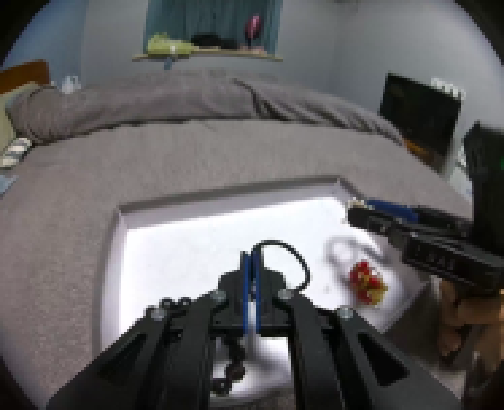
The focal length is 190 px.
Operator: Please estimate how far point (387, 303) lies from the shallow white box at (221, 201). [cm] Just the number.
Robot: 21.4
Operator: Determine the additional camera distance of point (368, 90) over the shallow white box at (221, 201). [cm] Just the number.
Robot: 121.4
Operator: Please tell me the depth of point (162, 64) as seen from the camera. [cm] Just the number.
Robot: 139.3
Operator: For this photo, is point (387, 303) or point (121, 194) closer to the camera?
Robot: point (387, 303)
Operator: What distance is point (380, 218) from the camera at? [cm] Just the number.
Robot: 12.8
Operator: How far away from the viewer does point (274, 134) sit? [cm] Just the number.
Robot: 46.3
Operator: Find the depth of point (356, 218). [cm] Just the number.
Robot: 14.8
